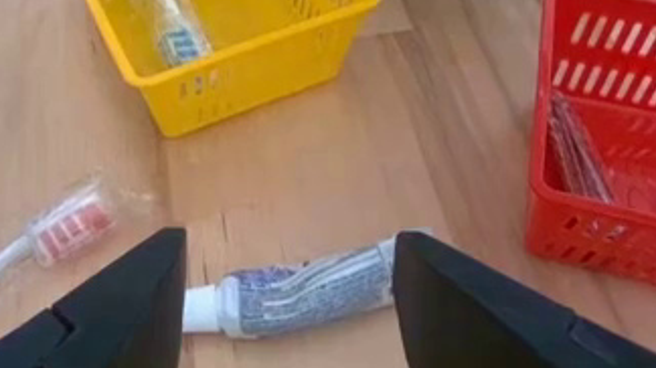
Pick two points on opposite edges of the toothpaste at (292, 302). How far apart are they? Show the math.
Physical size ≈ 2.3 cm
Edges: (285, 265), (298, 328)
Apparent size = √((298 - 285)² + (328 - 265)²) = 64 px
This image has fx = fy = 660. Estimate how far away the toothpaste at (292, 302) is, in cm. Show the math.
Distance = focal length · physical size / apparent size = 660 · 2.3 / 64 = 23.7 cm
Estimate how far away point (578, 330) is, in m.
0.07
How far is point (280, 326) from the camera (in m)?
0.24
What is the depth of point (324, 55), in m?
0.30
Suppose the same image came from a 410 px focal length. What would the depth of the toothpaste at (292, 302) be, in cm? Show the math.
Distance = focal length · physical size / apparent size = 410 · 2.3 / 64 = 14.7 cm
